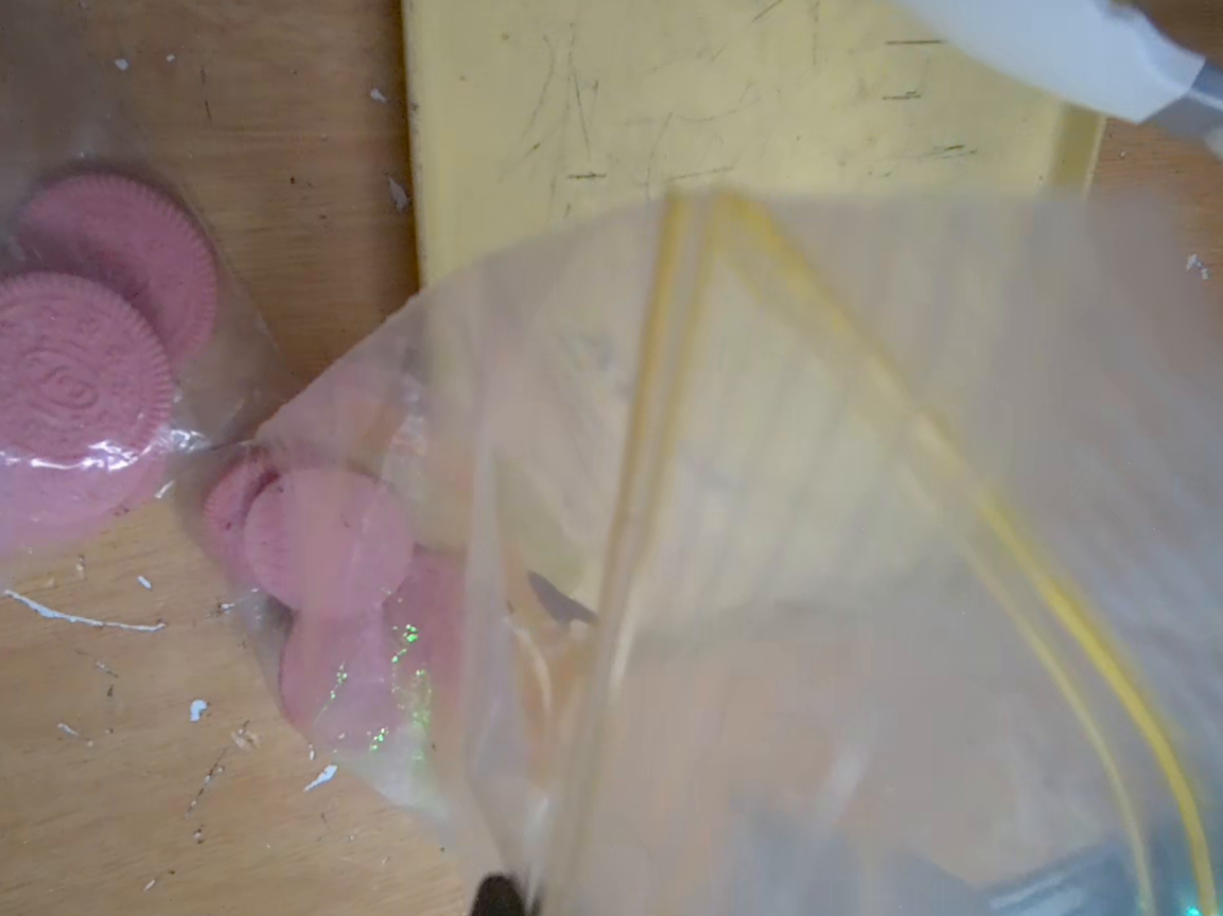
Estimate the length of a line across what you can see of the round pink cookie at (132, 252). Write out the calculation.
Real size ≈ 2.4 cm
Edge pixels: (109, 284), (172, 199)
Size in the image = √((172 - 109)² + (284 - 199)²) = 106 px
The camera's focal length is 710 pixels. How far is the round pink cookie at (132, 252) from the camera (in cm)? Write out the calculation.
Depth = focal length · real size / size in the image = 710 · 2.4 / 106 = 16.1 cm
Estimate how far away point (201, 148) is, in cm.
16.5
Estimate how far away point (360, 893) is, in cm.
25.4
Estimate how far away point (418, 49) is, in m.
0.170
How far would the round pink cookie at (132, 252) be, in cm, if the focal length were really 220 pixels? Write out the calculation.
Depth = focal length · real size / size in the image = 220 · 2.4 / 106 = 5.0 cm
